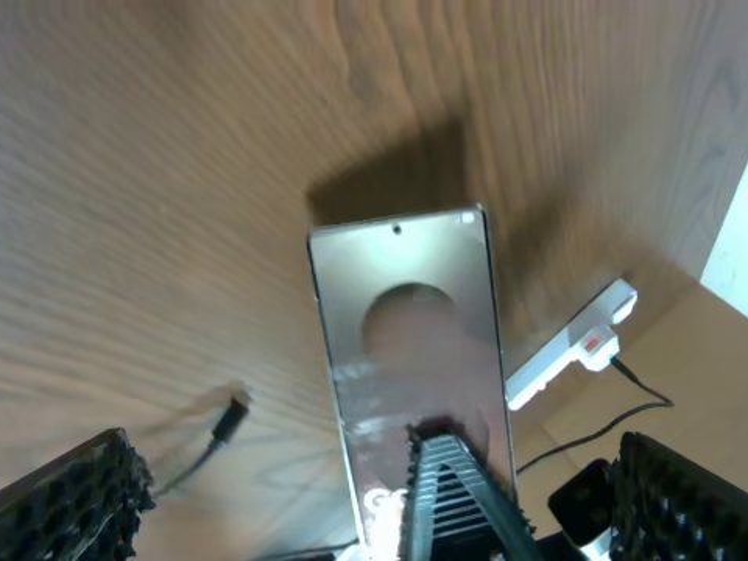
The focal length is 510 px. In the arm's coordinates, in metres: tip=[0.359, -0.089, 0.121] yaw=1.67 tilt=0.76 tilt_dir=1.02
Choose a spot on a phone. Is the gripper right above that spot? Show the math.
Phone: pixel (412, 359)
Where the gripper would land: (141, 128)
Error right in the image ≈ 0.056 m
Error up in the image ≈ -0.097 m
Image right, in the arm's axes = (cos(yaw), sin(yaw)) = (cos(1.67), sin(1.67)) = (-0.099, 0.995)
Image up, in the arm's axes = (-sin(yaw), cos(yaw)) = (-0.995, -0.099)
Move = error right × image right + error up × image up = 0.056 × (-0.099, 0.995) + (-0.097) × (-0.995, -0.099) = (0.091, 0.065) m
Goal = tip + move = (0.359, -0.089) + (0.091, 0.065) = (0.450, -0.024) m
Length of the move = √(0.091² + 0.065²) = 0.112 m
Lined up (within 0.02 m)? 0.112 ≥ 0.02, so no
